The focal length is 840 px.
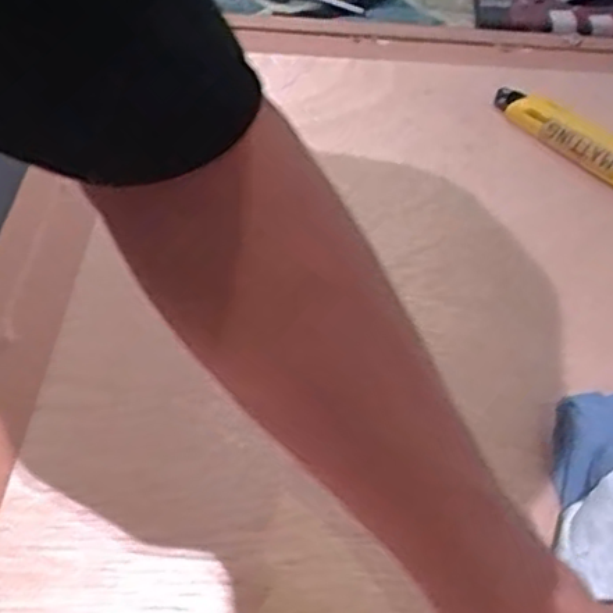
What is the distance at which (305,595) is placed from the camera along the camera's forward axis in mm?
348

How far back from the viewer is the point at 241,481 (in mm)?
383

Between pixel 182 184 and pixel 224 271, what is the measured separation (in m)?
0.035

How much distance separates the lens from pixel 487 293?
0.460 m

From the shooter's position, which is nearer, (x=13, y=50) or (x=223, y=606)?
(x=13, y=50)

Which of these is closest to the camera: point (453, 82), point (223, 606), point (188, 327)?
point (188, 327)

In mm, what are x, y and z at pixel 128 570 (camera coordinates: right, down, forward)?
(-74, 110, 355)

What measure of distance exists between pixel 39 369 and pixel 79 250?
7.8 cm

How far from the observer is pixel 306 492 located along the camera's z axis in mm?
377

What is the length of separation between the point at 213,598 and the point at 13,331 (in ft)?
0.572

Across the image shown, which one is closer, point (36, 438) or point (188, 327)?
point (188, 327)

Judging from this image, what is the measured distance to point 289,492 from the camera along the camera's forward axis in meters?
0.378

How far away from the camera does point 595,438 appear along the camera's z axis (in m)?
0.360

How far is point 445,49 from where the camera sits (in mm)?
633

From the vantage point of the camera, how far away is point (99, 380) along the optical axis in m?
0.415

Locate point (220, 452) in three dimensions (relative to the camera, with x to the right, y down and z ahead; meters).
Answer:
(-0.040, 0.067, 0.391)

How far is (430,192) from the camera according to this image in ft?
1.684

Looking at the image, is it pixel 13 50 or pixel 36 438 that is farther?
pixel 36 438

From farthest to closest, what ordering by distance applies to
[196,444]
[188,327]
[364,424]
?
[196,444], [188,327], [364,424]

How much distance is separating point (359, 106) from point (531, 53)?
0.493 feet

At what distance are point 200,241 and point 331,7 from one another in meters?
0.464

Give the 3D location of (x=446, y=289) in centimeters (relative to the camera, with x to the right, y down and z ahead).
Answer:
(7.9, -0.9, 47.1)

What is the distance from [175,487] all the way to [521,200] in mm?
273
